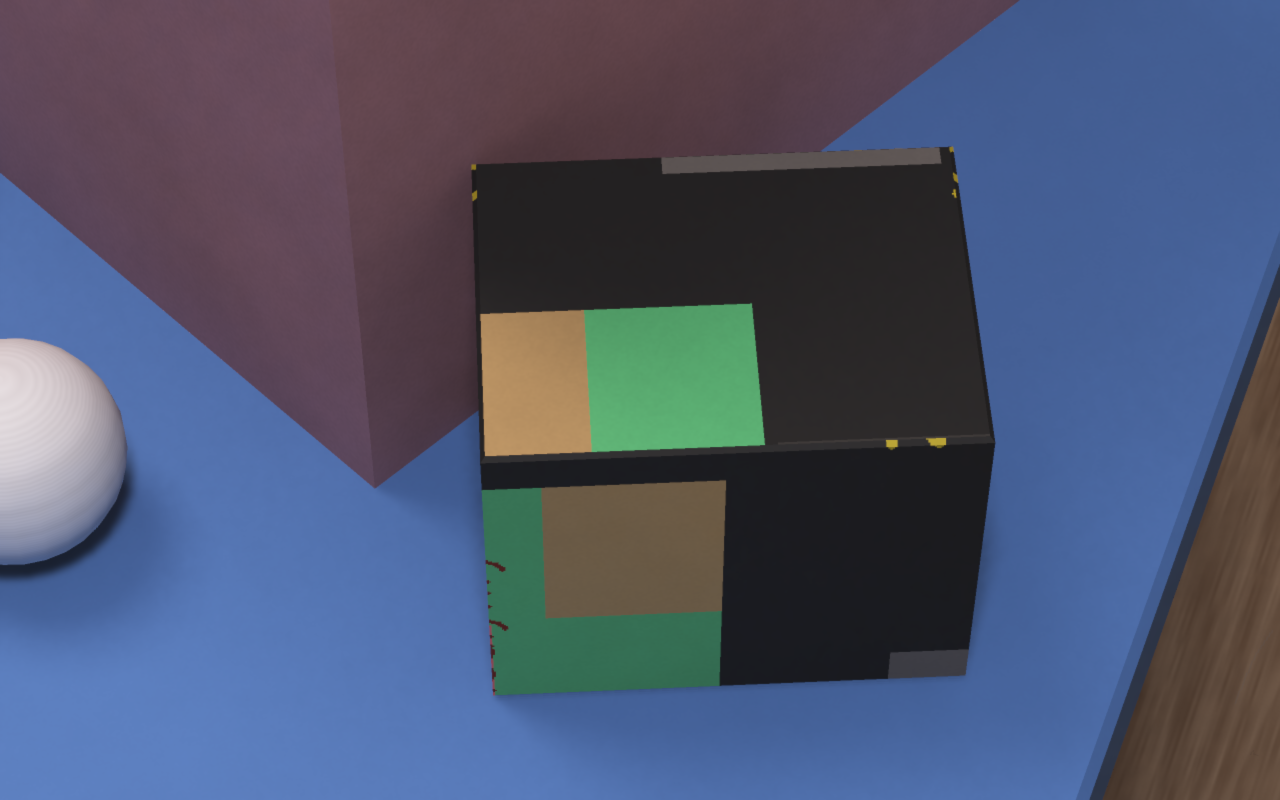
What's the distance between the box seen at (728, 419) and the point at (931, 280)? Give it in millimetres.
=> From the box seen at (728, 419) to the point at (931, 280) it is 45 mm.
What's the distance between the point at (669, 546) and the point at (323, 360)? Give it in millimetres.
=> From the point at (669, 546) to the point at (323, 360) it is 81 mm.
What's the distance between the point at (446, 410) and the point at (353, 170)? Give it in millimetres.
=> From the point at (446, 410) to the point at (353, 170) it is 79 mm.
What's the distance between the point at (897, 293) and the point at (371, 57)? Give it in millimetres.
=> From the point at (897, 293) to the point at (371, 57) it is 95 mm.
